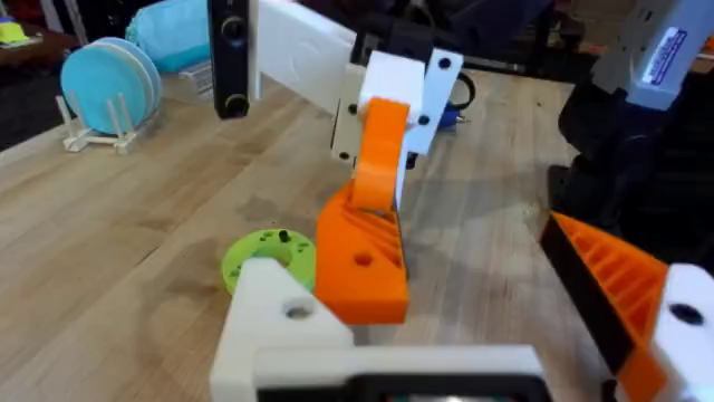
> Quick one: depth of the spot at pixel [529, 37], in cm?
182.7 cm.
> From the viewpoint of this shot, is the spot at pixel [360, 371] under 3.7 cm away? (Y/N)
N.
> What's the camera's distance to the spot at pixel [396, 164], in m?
0.182 m.
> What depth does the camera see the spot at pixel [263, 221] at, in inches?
17.6 in.
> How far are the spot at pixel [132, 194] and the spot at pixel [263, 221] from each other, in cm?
16.6 cm.
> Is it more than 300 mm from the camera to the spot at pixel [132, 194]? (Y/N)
Y.
